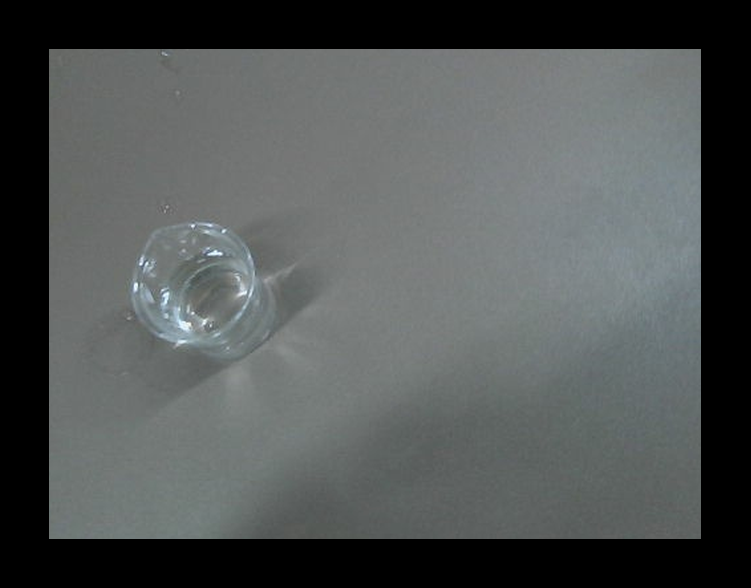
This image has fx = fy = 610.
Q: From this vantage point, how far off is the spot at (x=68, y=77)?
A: 33.2 centimeters
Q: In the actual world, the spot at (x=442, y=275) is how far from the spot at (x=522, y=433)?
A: 8.1 centimeters
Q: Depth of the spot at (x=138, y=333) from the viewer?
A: 29.8 centimeters
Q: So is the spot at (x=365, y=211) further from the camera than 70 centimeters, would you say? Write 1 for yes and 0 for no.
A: 0
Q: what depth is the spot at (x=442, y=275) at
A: 30.2 centimeters
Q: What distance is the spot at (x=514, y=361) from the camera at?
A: 29.1 centimeters
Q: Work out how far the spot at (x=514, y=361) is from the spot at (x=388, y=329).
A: 6.1 centimeters
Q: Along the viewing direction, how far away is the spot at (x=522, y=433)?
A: 28.4 centimeters
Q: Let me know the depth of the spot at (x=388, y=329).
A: 29.6 centimeters
